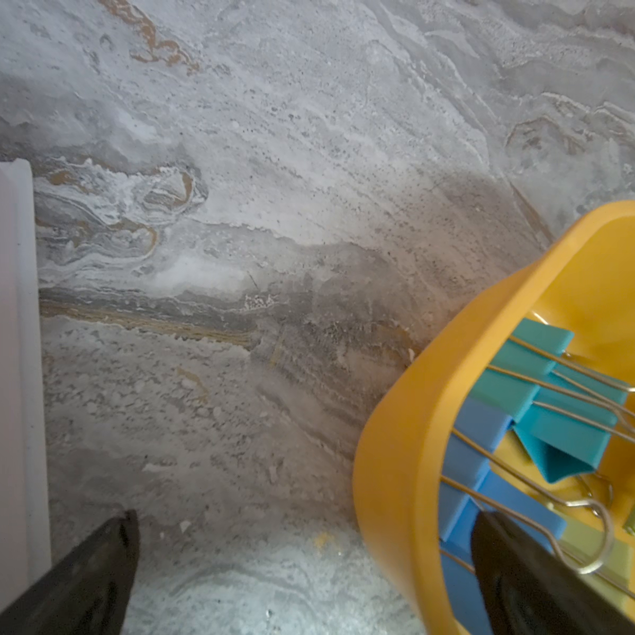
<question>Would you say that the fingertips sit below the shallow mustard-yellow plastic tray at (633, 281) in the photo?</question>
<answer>yes</answer>
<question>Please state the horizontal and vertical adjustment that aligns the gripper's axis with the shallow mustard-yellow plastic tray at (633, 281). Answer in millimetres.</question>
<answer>right: 122; up: 40</answer>
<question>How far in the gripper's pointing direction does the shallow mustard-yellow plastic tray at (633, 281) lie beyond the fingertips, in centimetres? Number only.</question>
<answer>6.3</answer>
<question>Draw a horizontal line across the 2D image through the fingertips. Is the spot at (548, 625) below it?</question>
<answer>yes</answer>
